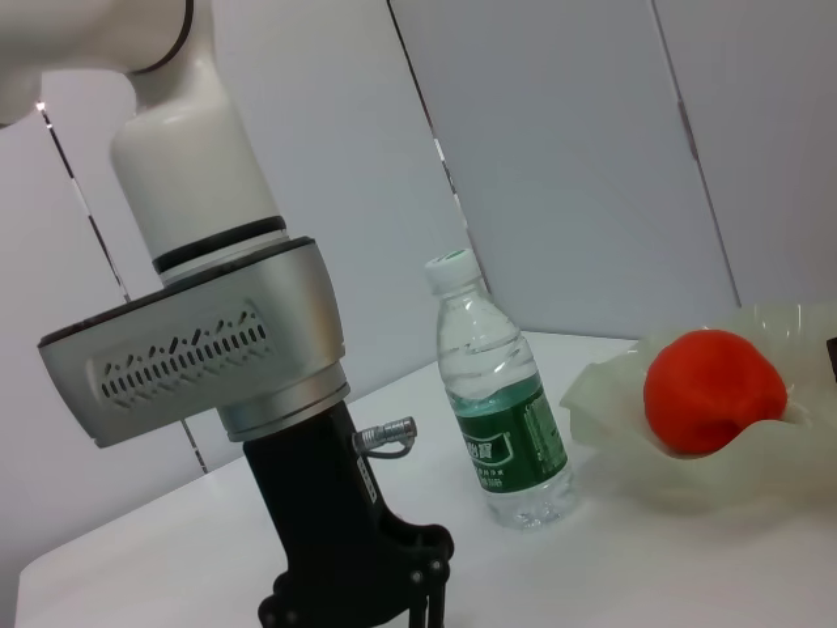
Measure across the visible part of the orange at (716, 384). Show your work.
Actual size ≈ 8.3 cm
Opposite edges: (647, 420), (766, 358)
Apparent size = √((766 − 647)² + (420 − 358)²) = 134 px
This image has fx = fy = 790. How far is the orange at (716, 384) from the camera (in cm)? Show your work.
Depth = focal length × actual size ÷ apparent size = 790 × 8.3 ÷ 134 = 48.9 cm
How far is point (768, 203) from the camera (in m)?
0.587
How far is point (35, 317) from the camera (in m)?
0.805
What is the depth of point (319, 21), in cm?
91.2
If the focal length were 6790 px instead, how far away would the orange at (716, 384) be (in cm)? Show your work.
Depth = focal length × actual size ÷ apparent size = 6790 × 8.3 ÷ 134 = 420.6 cm
